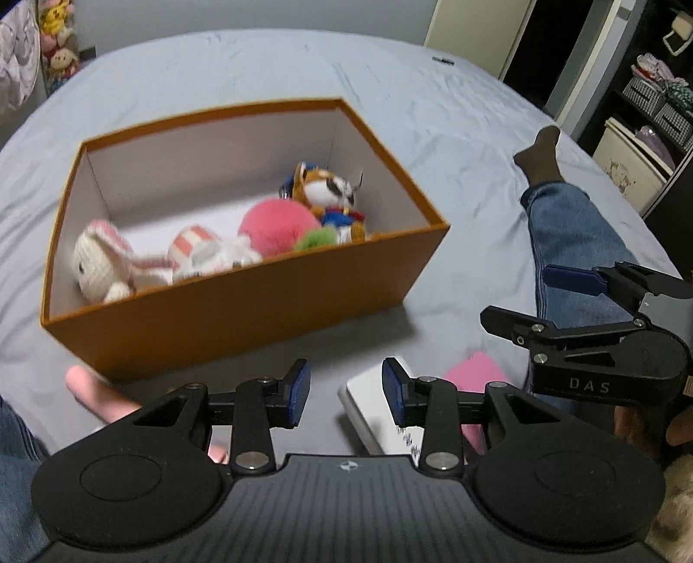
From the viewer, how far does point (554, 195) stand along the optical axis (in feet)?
1.444

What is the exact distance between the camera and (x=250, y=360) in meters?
0.266

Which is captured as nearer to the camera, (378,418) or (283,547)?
(283,547)

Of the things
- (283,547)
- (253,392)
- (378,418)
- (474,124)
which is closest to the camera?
(283,547)

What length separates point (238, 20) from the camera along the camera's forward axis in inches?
54.88

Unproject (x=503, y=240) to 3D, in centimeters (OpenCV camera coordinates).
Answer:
(23.1, -6.3, 43.9)

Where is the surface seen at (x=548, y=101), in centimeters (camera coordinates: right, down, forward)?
(200.5, -181.7, 238.1)

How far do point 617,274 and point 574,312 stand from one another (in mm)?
167

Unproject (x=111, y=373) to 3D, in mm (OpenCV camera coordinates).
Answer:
(-201, 77, 208)

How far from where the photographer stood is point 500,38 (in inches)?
68.49

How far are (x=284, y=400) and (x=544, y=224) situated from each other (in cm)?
47.6

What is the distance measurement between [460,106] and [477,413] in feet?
2.812

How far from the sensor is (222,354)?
256mm

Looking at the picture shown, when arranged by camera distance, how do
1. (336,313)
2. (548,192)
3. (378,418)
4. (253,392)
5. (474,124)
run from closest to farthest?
1. (253,392)
2. (378,418)
3. (336,313)
4. (548,192)
5. (474,124)

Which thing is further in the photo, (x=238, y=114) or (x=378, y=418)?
(x=238, y=114)

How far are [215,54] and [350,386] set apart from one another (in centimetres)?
98.4

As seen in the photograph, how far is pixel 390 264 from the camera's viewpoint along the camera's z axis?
0.256 metres

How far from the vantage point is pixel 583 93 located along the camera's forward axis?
54.49 inches

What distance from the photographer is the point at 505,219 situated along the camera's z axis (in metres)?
0.468

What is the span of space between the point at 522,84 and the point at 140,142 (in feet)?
10.318

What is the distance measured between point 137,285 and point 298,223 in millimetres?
154

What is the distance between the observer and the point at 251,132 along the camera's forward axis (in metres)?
0.331

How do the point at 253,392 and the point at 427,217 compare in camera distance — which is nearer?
the point at 253,392
